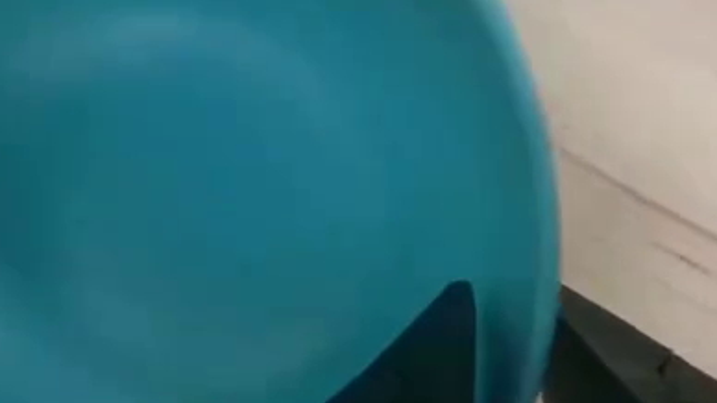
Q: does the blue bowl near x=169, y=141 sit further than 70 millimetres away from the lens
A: yes
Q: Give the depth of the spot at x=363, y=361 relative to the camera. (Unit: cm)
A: It's roughly 13.9 centimetres from the lens.
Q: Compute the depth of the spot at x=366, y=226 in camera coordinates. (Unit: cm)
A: Roughly 14.1 centimetres from the viewpoint.
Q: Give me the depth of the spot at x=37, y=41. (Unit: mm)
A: Roughly 144 millimetres from the viewpoint.
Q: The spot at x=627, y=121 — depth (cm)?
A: It's 14.8 centimetres away.
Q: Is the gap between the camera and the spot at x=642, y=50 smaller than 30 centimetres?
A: yes
